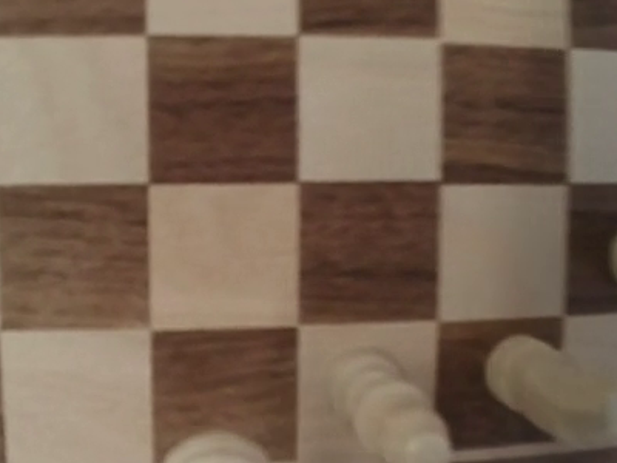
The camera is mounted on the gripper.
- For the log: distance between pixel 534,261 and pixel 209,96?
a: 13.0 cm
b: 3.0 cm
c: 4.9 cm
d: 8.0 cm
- d
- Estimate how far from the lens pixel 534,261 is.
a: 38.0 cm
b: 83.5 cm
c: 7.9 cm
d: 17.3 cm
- d
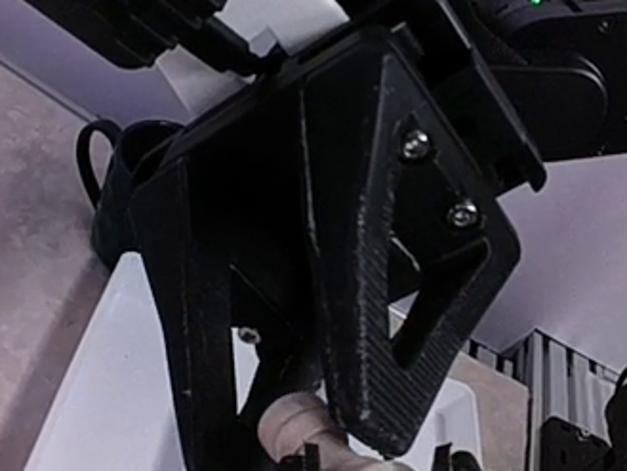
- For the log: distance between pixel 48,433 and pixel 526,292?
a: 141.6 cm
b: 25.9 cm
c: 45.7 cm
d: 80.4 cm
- c
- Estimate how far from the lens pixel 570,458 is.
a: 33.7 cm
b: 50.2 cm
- b
